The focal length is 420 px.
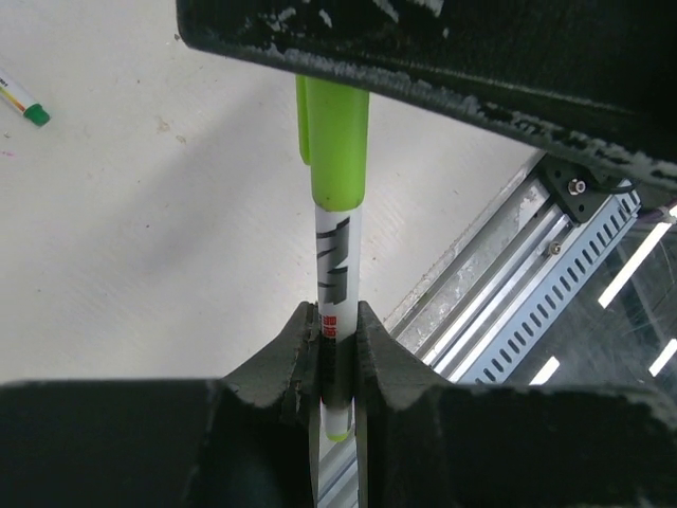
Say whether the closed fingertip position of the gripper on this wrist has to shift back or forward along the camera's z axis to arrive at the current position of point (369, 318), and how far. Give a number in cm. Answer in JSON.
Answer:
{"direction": "back", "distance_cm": 2.8}

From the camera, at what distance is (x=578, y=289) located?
37.4 cm

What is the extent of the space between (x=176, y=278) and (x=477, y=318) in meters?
0.235

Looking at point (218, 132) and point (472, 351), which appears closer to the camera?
point (218, 132)

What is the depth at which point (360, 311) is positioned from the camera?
12.7 centimetres

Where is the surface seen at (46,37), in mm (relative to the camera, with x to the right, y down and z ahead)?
(-163, -122, 228)

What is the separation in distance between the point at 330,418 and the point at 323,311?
3.7cm

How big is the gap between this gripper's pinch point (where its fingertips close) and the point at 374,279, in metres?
0.161

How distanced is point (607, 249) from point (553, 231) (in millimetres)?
68

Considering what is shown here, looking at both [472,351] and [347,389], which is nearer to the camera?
[347,389]

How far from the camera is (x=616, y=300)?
0.390 m

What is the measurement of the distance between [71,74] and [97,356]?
0.167 m

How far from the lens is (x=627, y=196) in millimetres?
383

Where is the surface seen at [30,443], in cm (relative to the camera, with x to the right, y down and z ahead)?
(-2.3, 1.4, 3.1)

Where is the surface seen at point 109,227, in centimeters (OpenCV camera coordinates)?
(-13.9, -1.9, 25.0)

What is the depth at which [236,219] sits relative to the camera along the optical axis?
0.893 ft

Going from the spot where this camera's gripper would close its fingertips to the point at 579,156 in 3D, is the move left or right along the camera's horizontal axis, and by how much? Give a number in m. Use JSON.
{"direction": "right", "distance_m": 0.033}

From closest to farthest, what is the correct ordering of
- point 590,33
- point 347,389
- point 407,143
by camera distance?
point 590,33 → point 347,389 → point 407,143

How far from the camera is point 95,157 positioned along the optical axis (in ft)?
0.796

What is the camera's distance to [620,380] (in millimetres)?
404

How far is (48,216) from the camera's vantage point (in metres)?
0.239

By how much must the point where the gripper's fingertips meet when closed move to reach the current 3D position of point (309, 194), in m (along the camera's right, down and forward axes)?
(-0.020, -0.062, 0.136)

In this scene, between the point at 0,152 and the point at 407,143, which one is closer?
the point at 0,152

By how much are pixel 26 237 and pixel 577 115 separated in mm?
279

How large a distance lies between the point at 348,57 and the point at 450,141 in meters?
0.270

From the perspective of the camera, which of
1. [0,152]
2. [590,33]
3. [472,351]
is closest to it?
[590,33]

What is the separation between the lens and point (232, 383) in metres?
0.075
